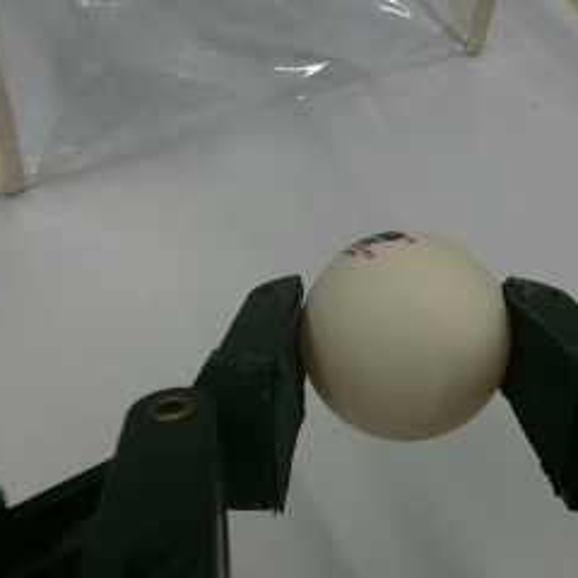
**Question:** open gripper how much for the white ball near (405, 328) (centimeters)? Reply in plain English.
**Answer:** The estimated width of the white ball near (405, 328) is 3.3 cm.

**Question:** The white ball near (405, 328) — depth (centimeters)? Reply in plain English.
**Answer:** In camera coordinates, the white ball near (405, 328) has a depth of 7.2 cm.

